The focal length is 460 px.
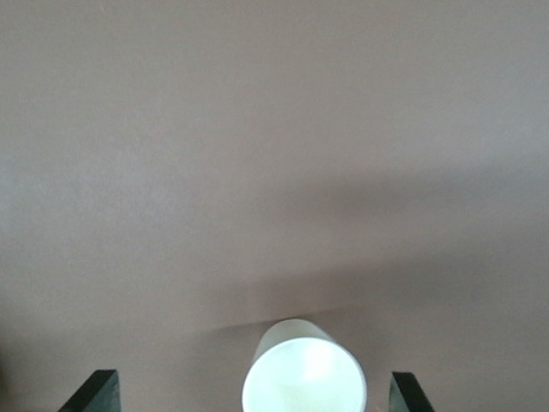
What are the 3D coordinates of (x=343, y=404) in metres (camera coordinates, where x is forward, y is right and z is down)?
(0.300, 0.046, 0.133)

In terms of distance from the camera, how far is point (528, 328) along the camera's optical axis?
1.226 feet

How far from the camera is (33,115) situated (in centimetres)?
35.1

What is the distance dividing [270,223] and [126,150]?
0.407ft

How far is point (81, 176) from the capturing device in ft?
1.161

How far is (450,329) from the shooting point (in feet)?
1.216

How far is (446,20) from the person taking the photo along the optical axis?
36.4cm

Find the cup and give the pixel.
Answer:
(303, 386)

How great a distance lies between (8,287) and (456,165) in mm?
365

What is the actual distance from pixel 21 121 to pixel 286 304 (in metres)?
0.247

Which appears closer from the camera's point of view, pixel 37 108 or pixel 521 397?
pixel 37 108

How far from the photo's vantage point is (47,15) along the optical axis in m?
0.350

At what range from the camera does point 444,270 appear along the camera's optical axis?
369 mm

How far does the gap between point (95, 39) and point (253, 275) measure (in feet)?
0.710

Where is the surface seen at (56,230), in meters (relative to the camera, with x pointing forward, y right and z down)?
(0.354, -0.168, 0.019)

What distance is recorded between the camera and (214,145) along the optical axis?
358 mm
